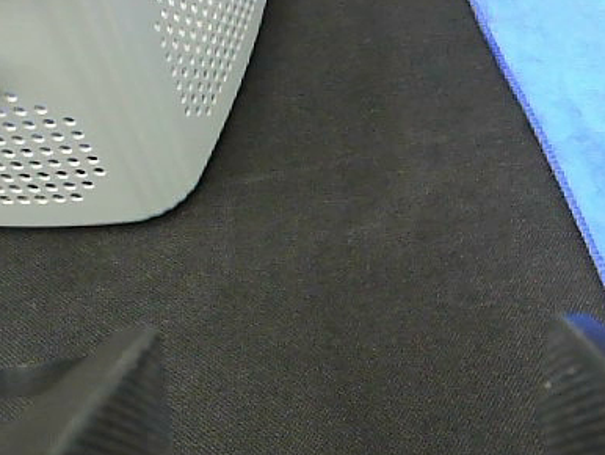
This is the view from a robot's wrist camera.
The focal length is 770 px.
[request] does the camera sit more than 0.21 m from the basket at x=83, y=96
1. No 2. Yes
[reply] 2
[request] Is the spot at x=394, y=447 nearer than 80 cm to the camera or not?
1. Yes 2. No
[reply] 1
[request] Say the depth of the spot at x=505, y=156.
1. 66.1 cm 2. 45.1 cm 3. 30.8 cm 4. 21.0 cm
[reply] 2
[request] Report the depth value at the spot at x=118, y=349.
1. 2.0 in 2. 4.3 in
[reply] 2
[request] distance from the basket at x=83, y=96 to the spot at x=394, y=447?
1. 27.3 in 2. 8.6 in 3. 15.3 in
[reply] 2
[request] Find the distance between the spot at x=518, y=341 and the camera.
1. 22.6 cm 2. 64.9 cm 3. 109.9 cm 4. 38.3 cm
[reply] 4
